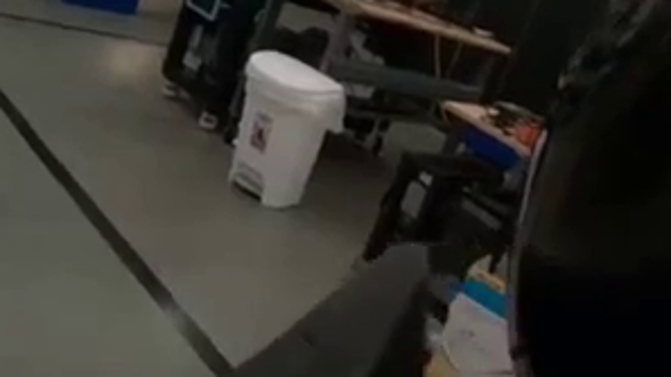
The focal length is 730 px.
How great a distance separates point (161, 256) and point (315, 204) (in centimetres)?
104.7

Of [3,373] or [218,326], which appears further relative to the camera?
[218,326]

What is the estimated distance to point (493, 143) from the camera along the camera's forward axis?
11.139 ft

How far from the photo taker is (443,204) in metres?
3.123

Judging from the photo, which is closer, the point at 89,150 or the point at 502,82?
the point at 89,150

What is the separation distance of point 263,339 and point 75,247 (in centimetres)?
72.9

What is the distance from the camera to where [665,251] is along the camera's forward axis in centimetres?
6.5

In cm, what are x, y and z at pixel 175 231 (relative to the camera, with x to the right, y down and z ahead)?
(-60.9, 16.3, 302.0)

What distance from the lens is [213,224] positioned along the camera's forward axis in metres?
3.154

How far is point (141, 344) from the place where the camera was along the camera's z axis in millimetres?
2297

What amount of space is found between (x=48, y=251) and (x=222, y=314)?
607 millimetres

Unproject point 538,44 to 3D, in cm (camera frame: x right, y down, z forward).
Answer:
(129.4, -92.3, 449.6)

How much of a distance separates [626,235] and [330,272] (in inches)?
119.51

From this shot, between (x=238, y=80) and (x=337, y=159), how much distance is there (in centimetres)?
76.9

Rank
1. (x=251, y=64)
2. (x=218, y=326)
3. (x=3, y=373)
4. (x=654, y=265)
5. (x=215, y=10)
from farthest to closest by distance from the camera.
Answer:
1. (x=215, y=10)
2. (x=251, y=64)
3. (x=218, y=326)
4. (x=3, y=373)
5. (x=654, y=265)

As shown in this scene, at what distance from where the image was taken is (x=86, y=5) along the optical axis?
5.539m

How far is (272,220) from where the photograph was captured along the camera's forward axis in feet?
11.083

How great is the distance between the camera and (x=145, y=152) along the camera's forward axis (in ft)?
11.900

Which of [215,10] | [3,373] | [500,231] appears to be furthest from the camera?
[215,10]

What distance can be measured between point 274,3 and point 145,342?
2.112 meters

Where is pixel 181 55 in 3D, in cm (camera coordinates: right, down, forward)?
(-86.0, -77.1, 437.6)

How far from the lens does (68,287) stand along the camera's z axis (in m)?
2.459
